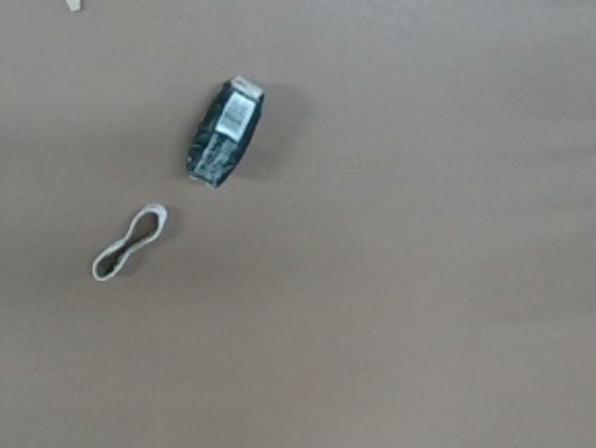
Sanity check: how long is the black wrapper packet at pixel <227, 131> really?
Around 8.0 centimeters
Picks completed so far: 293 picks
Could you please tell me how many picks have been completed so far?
293 picks
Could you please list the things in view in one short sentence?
There is a dark wrapped packet with a white label, a pale loop pinched in the middle, and a small pale piece of something at the top edge, all on a plain brownish surface.
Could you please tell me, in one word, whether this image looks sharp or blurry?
Blurry
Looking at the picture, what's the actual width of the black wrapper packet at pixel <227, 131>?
Around 3.9 centimeters
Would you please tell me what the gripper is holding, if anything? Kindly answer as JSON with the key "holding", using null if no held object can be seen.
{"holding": null}
